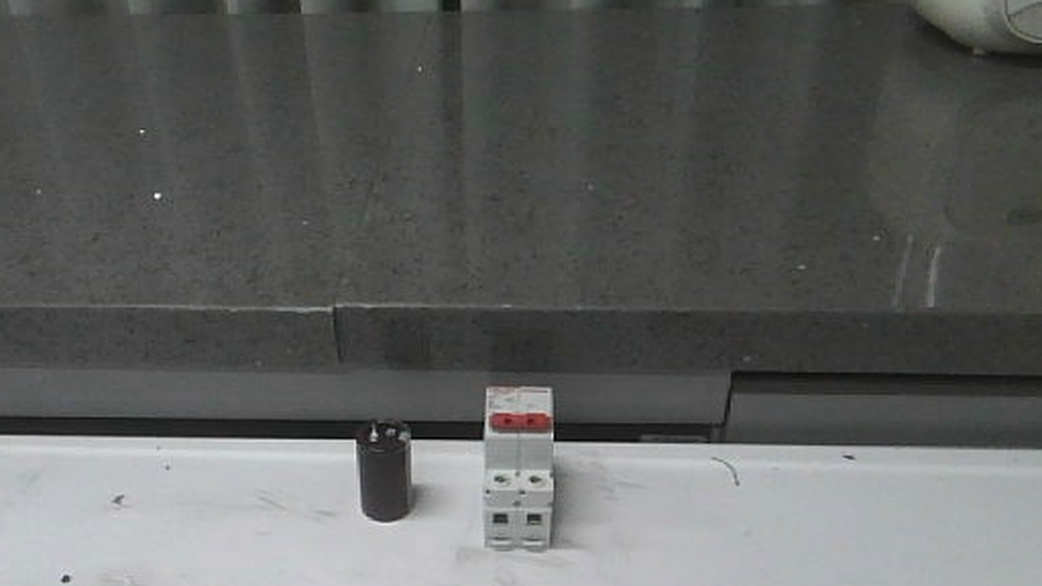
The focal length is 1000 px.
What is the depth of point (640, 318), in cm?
54.1
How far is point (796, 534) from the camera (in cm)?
53.1
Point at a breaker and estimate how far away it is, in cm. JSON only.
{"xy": [517, 418], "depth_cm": 50.5}
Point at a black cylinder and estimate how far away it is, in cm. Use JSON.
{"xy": [381, 438], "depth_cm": 52.8}
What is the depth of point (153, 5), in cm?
108.3
